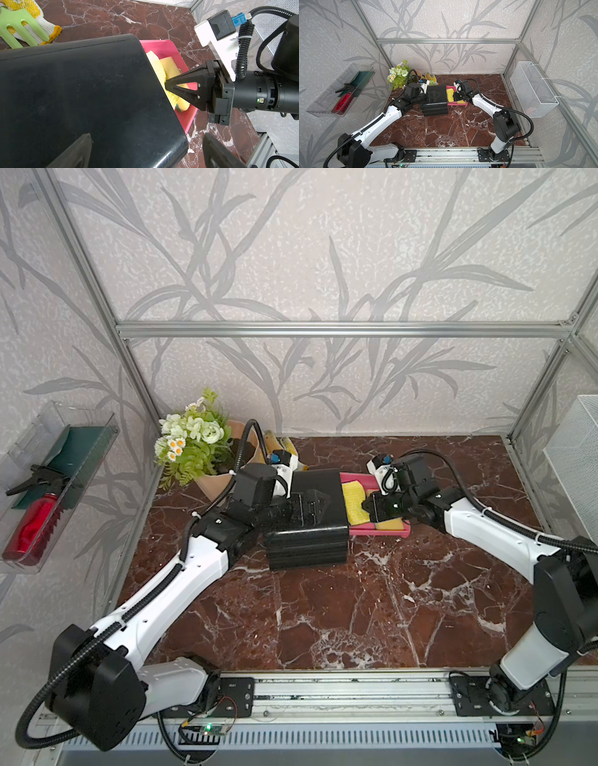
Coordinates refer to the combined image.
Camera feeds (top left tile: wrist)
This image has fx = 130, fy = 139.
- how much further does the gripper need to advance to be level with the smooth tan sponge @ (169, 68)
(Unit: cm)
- 20.0 centimeters.
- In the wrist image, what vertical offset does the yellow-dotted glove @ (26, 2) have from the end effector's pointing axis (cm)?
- 8.6 centimeters up.
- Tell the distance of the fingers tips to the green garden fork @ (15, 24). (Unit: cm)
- 36.6 centimeters.
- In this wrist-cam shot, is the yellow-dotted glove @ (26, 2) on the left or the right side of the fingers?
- Left.
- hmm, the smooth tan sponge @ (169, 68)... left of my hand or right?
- Right.
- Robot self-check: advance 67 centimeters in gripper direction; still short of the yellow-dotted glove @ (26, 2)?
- No.
